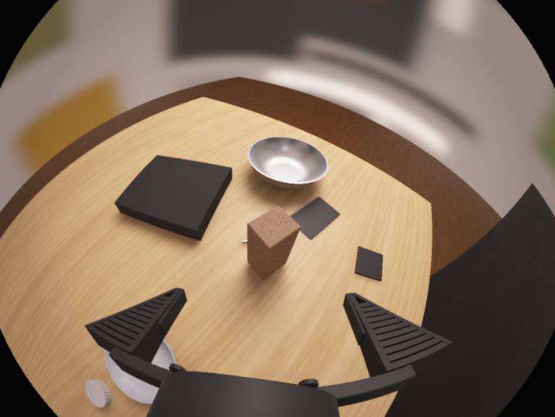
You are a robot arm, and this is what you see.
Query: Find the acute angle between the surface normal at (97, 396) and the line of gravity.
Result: 0°
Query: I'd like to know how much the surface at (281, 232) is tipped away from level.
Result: 0°
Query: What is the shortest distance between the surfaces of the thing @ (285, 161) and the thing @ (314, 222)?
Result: 2.8cm
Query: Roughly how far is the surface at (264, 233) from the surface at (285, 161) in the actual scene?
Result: 25.9cm
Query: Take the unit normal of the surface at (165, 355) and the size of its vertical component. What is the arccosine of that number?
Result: 0°
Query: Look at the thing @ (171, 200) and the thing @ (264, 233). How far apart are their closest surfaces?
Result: 7.4cm
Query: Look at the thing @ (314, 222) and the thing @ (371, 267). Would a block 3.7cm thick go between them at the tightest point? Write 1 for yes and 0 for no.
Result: 1
